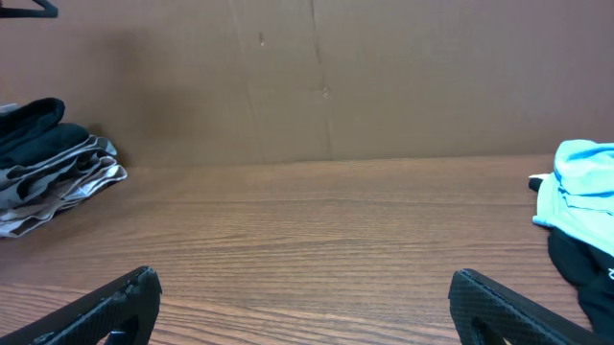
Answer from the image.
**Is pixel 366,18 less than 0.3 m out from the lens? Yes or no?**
No.

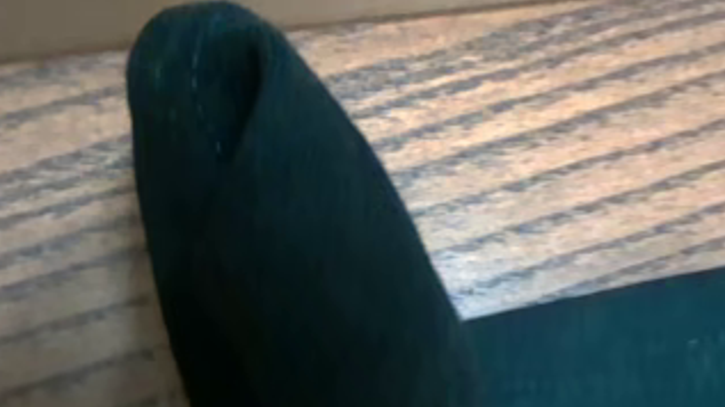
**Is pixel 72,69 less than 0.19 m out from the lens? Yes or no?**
Yes.

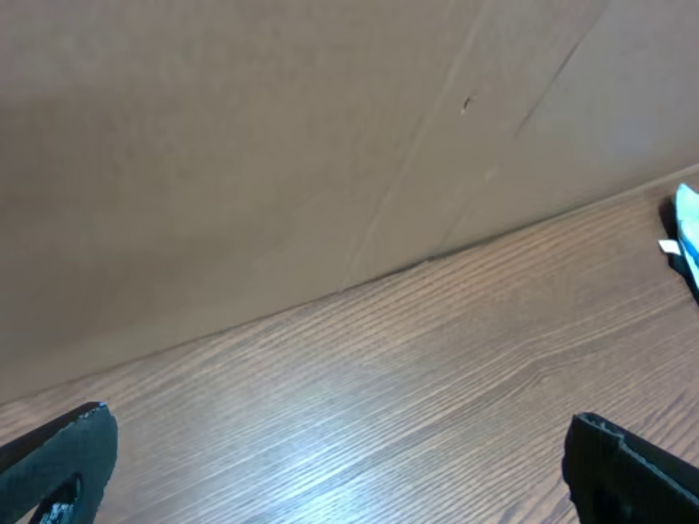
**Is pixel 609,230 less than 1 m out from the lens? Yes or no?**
Yes.

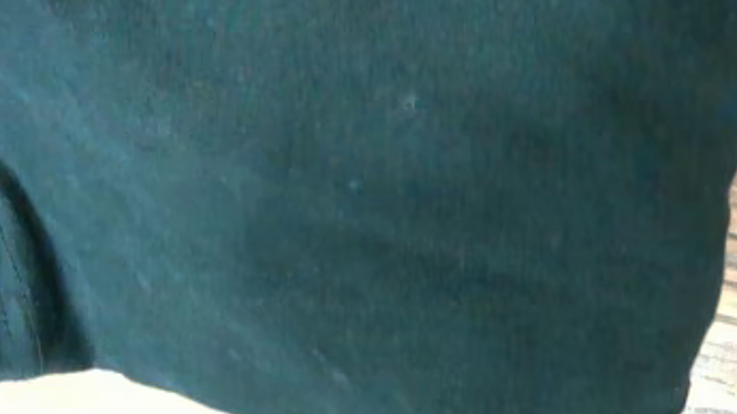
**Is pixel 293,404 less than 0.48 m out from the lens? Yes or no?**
Yes.

